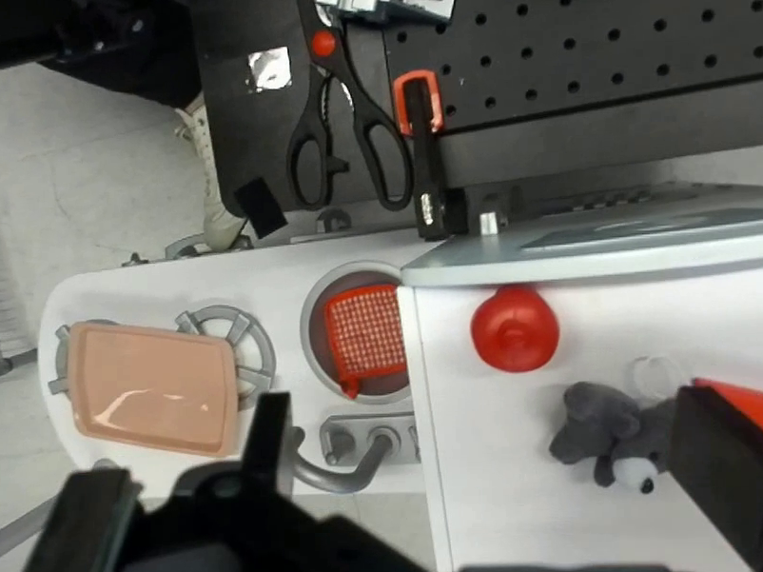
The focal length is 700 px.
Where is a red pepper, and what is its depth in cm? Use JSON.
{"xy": [514, 328], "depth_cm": 31.4}
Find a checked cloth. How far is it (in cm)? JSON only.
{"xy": [365, 328], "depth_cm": 80.5}
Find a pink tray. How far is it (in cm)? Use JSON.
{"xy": [151, 389], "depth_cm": 83.4}
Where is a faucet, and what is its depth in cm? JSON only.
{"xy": [361, 465], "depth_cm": 69.7}
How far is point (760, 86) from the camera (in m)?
0.419
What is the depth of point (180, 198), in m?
1.253
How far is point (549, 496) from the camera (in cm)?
37.1
